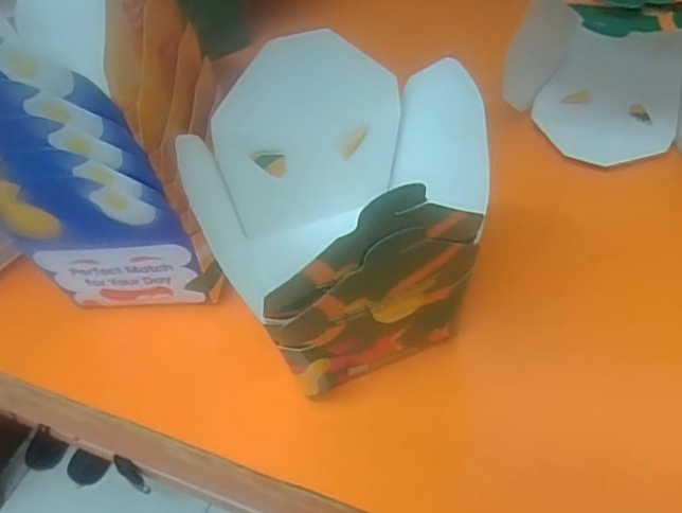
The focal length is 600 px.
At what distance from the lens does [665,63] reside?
0.47 meters

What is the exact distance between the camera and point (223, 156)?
30.1cm

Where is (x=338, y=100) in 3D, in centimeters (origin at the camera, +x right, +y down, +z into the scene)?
(-0.1, -7.9, 30.4)

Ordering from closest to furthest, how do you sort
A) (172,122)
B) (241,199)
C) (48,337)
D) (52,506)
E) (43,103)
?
1. (43,103)
2. (172,122)
3. (241,199)
4. (48,337)
5. (52,506)

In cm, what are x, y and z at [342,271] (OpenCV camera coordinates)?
(0.1, 0.6, 22.8)

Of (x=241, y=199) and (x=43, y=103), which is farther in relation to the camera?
(x=241, y=199)

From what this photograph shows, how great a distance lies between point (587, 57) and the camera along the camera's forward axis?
474 mm

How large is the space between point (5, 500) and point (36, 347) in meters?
0.96

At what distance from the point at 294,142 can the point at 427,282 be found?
0.11m

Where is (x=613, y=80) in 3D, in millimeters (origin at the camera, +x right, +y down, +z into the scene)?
(209, -135, 460)

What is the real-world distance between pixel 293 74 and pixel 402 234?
0.11 metres

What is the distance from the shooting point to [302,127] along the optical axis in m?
0.31

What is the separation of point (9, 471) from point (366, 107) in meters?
1.21

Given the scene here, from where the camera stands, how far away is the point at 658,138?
0.42 m

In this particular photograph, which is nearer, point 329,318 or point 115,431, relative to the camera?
point 329,318

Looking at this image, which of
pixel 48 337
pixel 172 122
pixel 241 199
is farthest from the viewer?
pixel 48 337

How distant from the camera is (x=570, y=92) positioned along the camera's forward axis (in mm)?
454

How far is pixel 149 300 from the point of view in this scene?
0.36 m

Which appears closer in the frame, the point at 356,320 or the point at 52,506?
the point at 356,320

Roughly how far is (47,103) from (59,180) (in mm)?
45

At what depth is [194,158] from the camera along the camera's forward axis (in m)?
0.29

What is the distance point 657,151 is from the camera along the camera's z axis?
41.3 centimetres

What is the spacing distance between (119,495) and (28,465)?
0.679 feet
